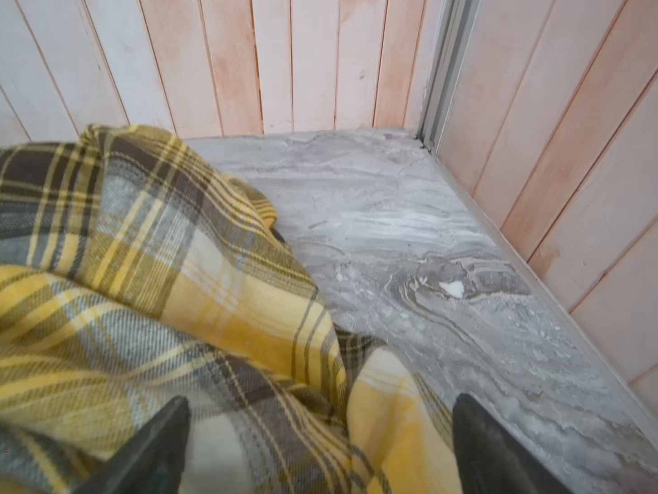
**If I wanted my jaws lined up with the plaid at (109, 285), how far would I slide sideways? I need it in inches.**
3.7 inches to the left

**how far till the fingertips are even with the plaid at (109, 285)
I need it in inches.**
~2.1 inches

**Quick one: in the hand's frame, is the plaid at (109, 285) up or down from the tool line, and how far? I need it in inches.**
0.3 inches up

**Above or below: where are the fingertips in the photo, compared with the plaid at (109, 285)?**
below

